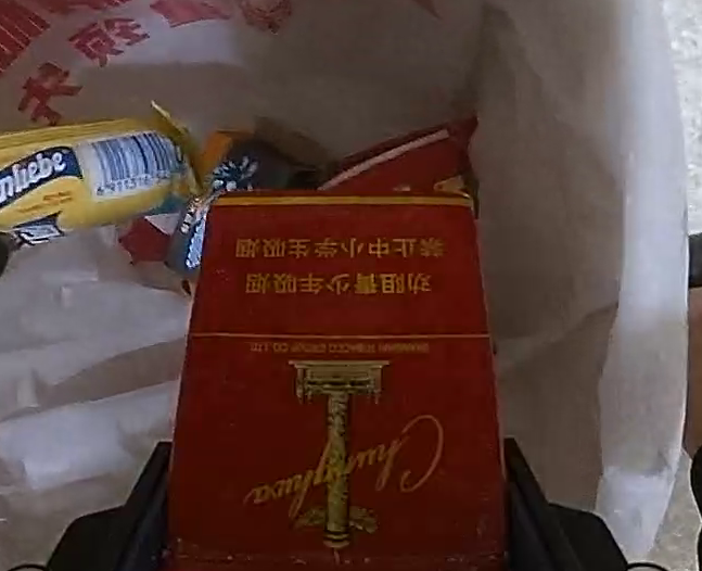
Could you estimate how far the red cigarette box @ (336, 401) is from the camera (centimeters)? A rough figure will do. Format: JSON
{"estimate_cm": 11}

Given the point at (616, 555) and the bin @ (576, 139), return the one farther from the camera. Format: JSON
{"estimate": "bin @ (576, 139)"}

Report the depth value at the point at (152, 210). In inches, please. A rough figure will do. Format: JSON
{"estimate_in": 6}

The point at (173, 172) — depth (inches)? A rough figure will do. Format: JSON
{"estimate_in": 6}

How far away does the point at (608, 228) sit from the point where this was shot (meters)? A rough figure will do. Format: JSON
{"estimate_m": 0.12}

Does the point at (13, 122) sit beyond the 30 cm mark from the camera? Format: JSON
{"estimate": false}

